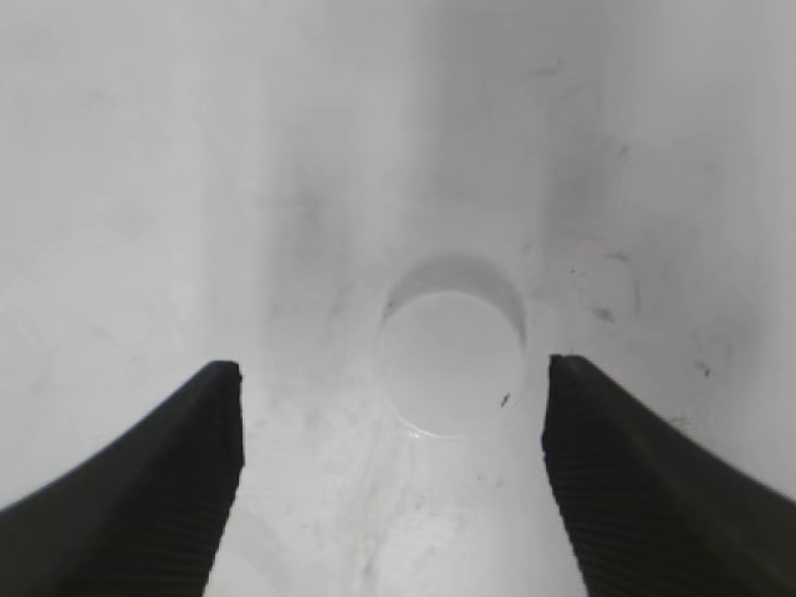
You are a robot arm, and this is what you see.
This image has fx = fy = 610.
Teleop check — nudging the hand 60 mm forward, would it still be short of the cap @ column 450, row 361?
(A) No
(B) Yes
(A) No
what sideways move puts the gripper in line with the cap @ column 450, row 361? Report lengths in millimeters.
right: 15 mm
